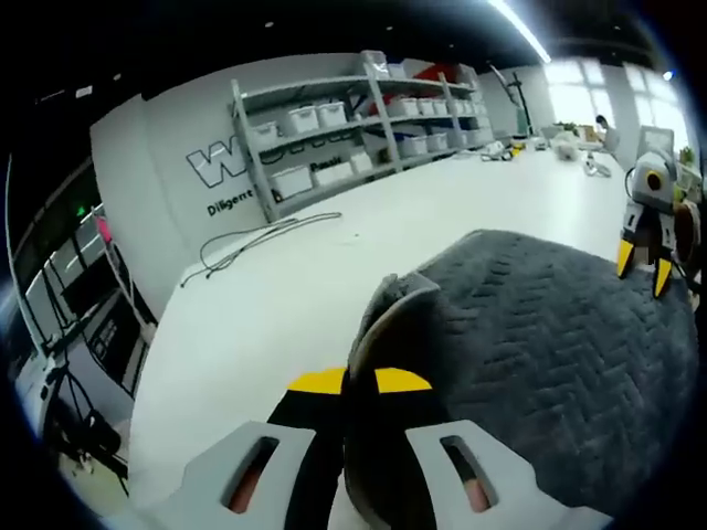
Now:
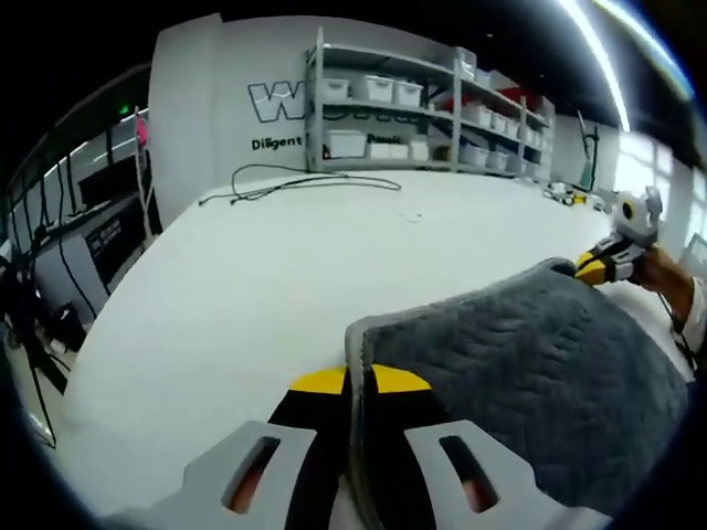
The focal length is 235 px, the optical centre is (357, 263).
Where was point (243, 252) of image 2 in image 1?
[229, 315]
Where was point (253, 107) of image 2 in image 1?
[198, 176]
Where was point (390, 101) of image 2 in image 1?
[318, 127]
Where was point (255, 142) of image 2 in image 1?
[211, 208]
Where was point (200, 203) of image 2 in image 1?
[182, 285]
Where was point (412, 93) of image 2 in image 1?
[336, 111]
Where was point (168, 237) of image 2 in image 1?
[166, 323]
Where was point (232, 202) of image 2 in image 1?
[207, 276]
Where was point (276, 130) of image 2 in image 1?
[226, 191]
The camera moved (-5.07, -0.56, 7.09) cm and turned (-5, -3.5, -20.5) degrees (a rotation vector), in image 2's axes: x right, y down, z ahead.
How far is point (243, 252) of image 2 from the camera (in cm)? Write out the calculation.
In image 1: (229, 315)
Lens distortion: too large to triangulate
Estimated depth ≈ 27.1 cm
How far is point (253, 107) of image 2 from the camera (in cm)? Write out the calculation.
In image 1: (198, 176)
Lens distortion: too large to triangulate
Estimated depth ≈ 184.7 cm
